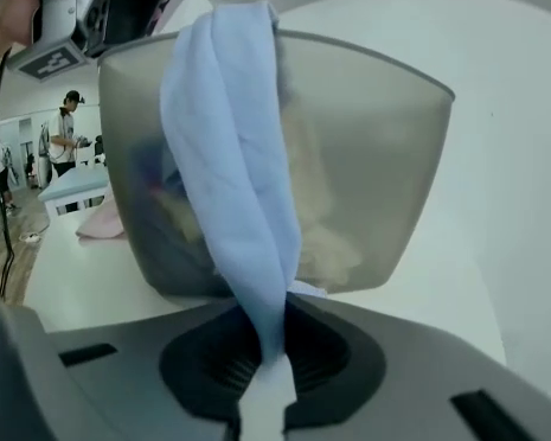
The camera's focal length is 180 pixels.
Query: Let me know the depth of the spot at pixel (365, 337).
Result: around 6 cm
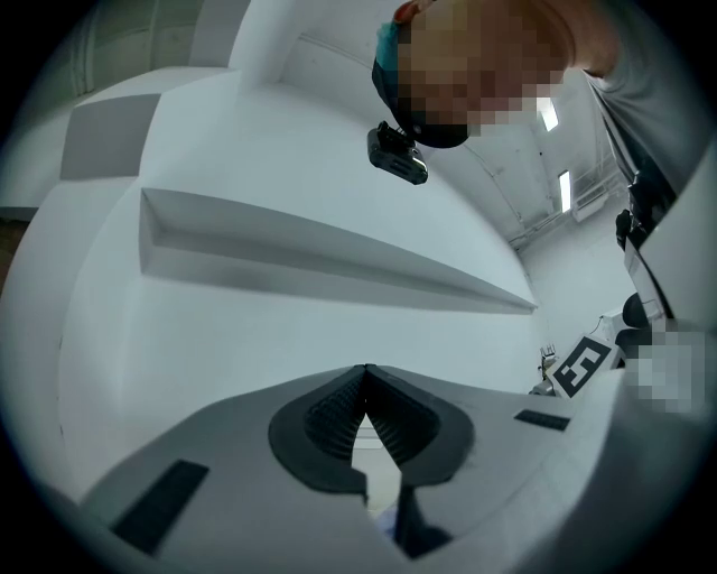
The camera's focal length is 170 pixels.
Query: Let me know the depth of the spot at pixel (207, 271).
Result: around 35 cm
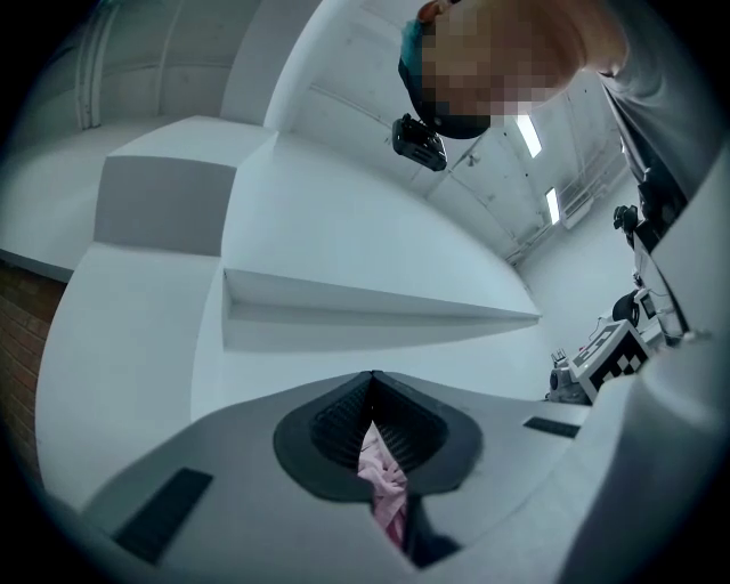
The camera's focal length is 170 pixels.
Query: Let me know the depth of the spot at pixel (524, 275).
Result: around 340 cm
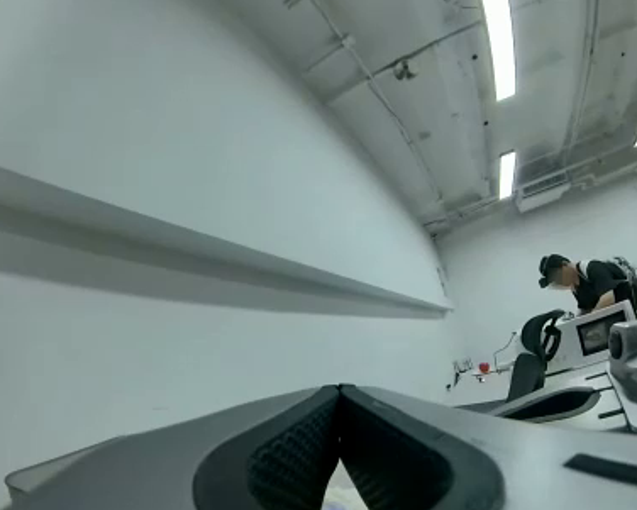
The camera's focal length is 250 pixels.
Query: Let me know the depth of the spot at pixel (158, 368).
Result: around 57 cm
